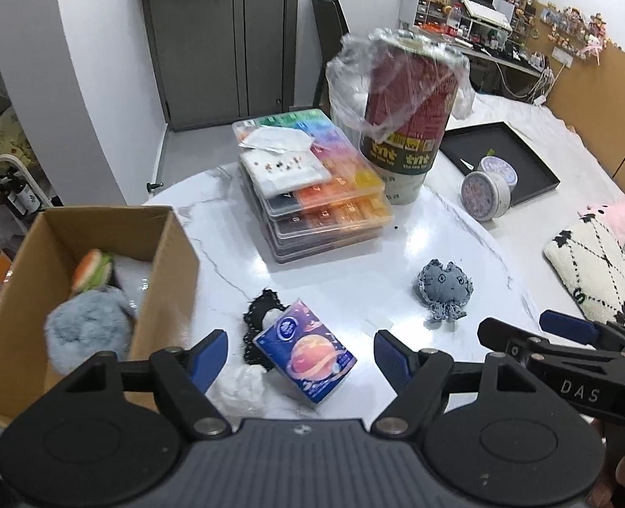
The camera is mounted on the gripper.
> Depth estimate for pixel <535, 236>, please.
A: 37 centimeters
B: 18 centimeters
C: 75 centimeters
C
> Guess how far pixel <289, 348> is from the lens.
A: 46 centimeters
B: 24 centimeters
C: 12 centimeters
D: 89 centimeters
B
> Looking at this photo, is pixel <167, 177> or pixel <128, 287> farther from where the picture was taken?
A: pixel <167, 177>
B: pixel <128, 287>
A
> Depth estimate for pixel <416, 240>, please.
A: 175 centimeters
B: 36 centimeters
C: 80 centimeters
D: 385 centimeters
B
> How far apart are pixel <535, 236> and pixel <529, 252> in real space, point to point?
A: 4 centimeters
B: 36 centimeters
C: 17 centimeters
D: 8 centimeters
D
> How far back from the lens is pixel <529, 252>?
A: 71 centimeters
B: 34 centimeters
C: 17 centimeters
A
